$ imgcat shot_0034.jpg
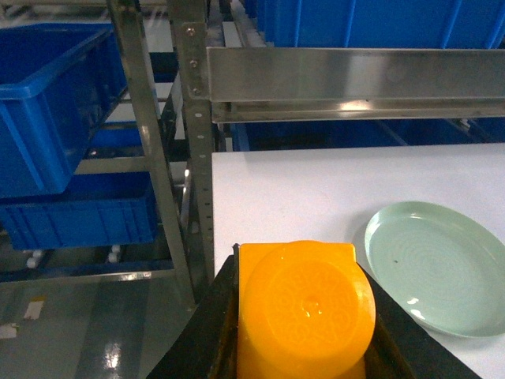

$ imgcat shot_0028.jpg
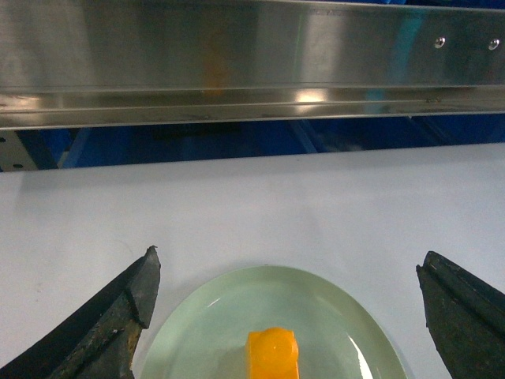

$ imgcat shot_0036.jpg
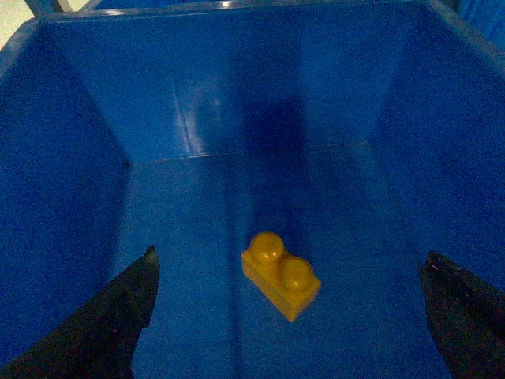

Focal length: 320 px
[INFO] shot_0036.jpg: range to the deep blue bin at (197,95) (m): 0.336
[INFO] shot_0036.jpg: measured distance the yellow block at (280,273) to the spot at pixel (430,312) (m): 0.152
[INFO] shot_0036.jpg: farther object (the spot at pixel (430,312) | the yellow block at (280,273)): yellow block at (280,273)
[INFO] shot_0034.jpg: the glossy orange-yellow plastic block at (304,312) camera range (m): 0.065
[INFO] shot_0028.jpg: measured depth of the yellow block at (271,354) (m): 0.189
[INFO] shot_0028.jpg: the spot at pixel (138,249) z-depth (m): 0.286
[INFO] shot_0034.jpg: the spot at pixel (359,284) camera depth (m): 0.071
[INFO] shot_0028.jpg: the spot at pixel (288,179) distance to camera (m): 0.367
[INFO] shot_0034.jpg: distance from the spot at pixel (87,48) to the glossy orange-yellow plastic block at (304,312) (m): 0.730
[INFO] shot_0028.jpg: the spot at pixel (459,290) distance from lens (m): 0.086
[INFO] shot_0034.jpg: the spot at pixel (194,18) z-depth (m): 0.477
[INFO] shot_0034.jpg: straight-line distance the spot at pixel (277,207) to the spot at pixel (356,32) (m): 0.245
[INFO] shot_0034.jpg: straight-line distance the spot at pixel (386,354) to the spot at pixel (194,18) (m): 0.522
